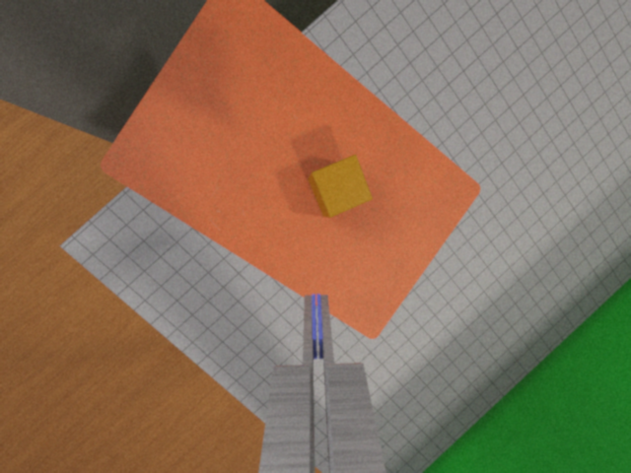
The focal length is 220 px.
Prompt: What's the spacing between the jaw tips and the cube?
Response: Approx. 156 millimetres

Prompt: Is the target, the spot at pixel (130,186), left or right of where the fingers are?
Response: Left

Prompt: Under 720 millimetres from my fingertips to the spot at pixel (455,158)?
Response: Yes

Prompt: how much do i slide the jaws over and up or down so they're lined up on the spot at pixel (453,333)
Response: Right by 220 millimetres; down by 212 millimetres

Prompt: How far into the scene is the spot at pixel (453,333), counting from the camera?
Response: Approx. 353 millimetres

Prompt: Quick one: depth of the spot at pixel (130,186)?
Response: Approx. 275 millimetres

